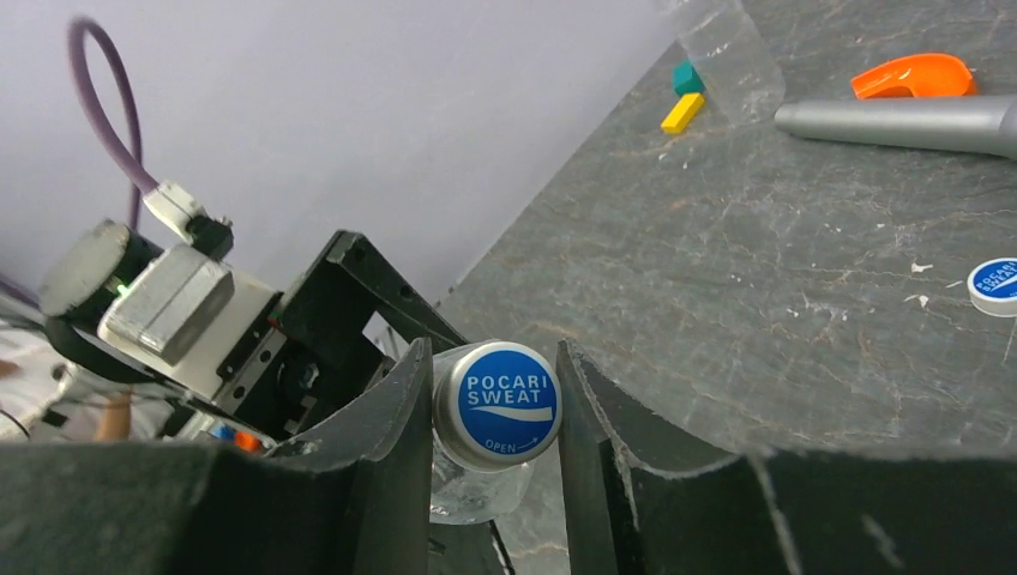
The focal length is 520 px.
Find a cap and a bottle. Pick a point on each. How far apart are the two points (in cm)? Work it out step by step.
Cap: pixel (499, 389), depth ~ 12.2 cm
Bottle: pixel (718, 36), depth ~ 46.2 cm
Difference across the image ~ 31.6 cm
Depth difference = 46.2 - 12.2 = 34.0 cm
Distance = sqrt(difference across the image**2 + depth difference**2) = sqrt(31.6**2 + 34.0**2) = 46.4 cm
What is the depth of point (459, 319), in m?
0.70
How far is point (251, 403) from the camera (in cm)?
24.6
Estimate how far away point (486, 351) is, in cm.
12.4
